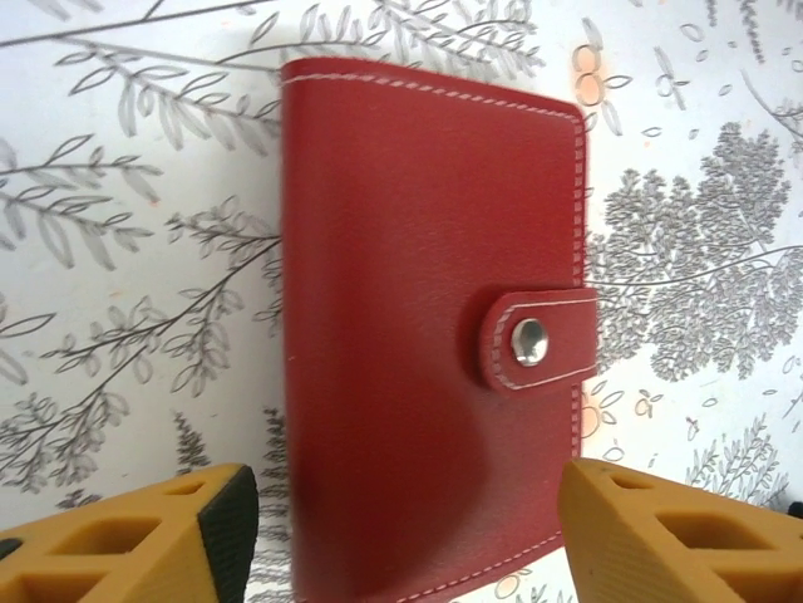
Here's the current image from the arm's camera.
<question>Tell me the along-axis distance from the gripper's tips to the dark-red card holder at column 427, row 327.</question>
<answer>0.016m</answer>
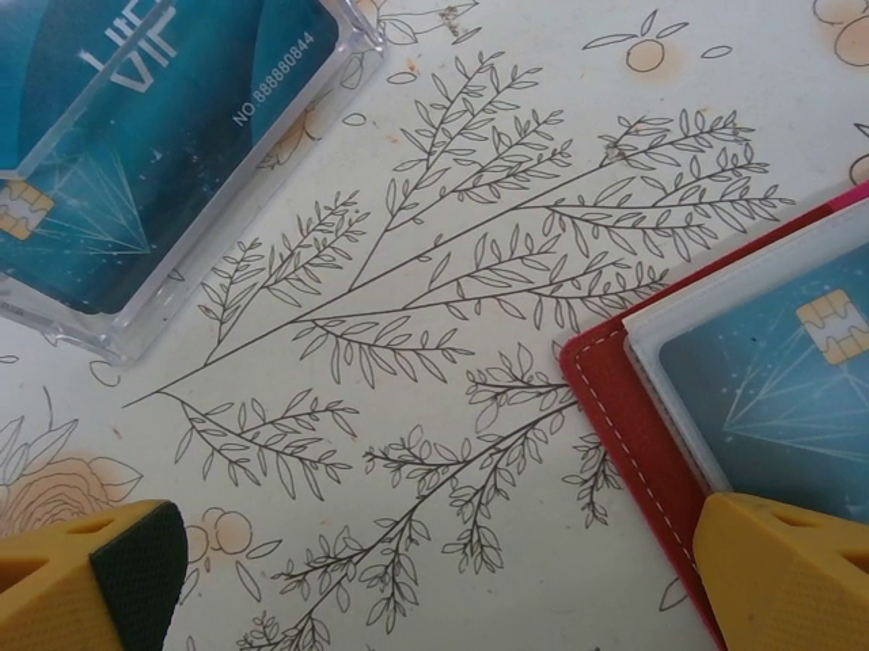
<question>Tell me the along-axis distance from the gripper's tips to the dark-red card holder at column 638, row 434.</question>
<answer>0.014m</answer>
